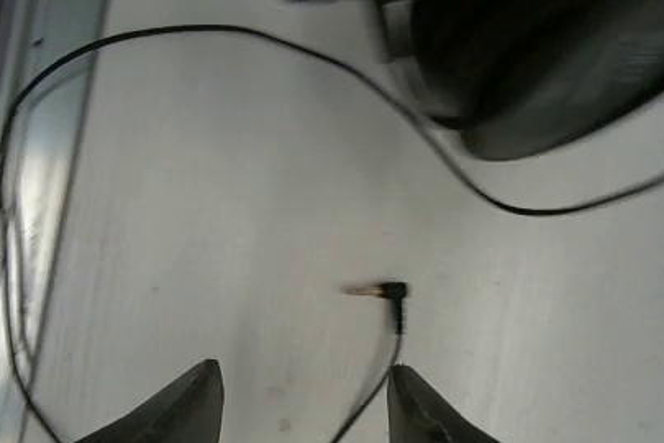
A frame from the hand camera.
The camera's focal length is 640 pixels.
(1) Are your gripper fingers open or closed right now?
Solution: Open
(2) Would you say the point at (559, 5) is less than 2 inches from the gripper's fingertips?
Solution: Nope
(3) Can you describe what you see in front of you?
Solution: Between my two dark gripper fingers is a thin cable ending in an angled audio plug on a pale surface, with more cable looping around and a blurry dark object at the top right.
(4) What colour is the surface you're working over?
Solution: Whitish grey
